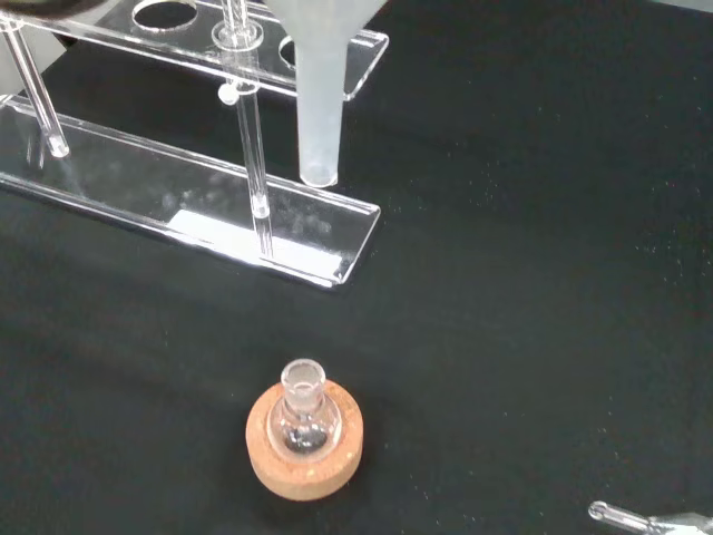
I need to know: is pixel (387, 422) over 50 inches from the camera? no
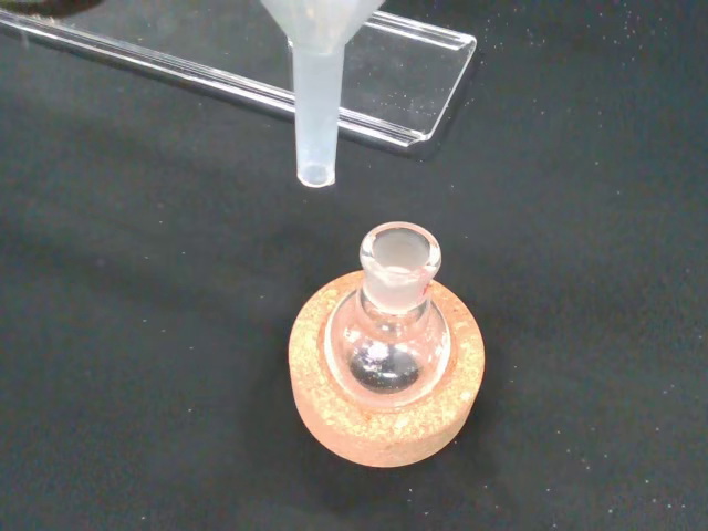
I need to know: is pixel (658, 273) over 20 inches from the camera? no
